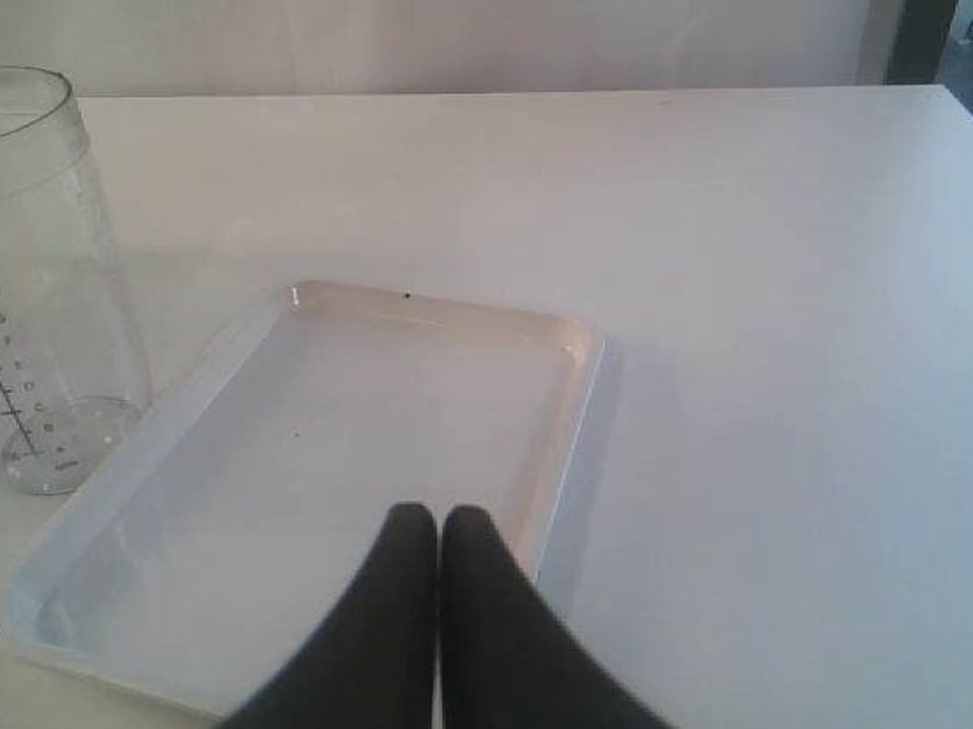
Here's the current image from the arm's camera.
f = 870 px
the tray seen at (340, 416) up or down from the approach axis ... down
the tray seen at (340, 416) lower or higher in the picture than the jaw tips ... higher
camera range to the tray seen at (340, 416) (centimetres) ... 36.5
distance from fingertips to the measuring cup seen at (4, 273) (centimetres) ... 22.0
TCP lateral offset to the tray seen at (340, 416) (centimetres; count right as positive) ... -3.5
